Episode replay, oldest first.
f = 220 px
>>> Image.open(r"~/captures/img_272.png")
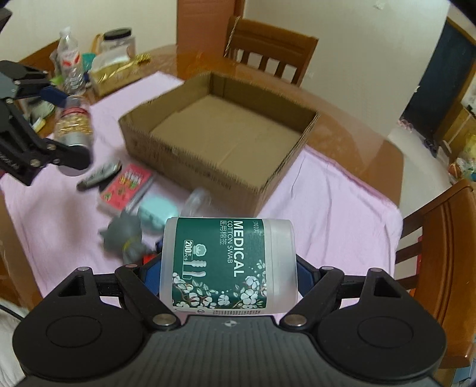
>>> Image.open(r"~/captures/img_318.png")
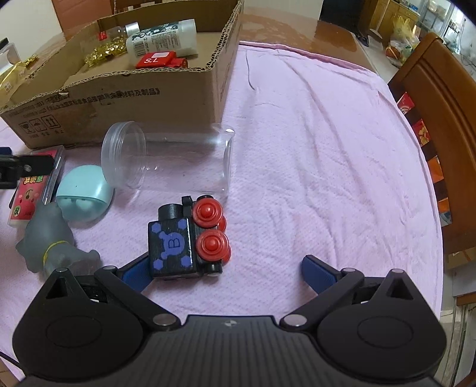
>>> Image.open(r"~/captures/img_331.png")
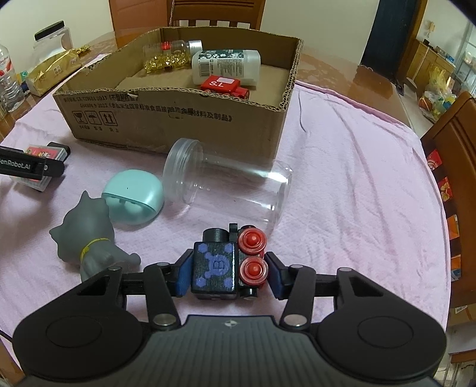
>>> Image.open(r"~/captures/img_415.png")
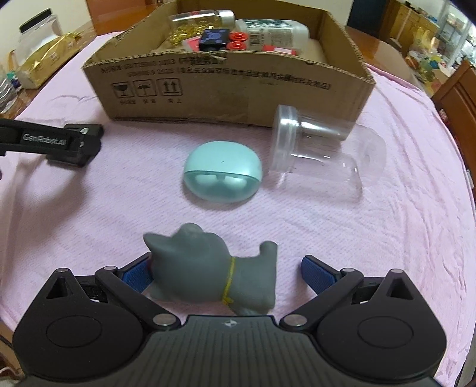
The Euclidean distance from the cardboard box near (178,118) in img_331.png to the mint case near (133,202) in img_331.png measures 7.7 centimetres.
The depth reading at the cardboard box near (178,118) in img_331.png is 16.6 centimetres.
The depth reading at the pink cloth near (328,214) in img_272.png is 33.1 centimetres.
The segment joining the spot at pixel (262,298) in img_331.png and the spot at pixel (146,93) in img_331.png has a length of 18.0 centimetres.
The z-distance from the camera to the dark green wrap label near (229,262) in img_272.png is 11.5 centimetres.
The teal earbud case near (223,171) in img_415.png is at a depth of 15.7 centimetres.
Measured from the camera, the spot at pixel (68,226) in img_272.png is 27.3 centimetres away.
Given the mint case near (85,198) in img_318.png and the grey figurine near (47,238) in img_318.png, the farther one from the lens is the mint case.
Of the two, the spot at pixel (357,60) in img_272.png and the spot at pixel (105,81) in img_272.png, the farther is the spot at pixel (357,60) in img_272.png.
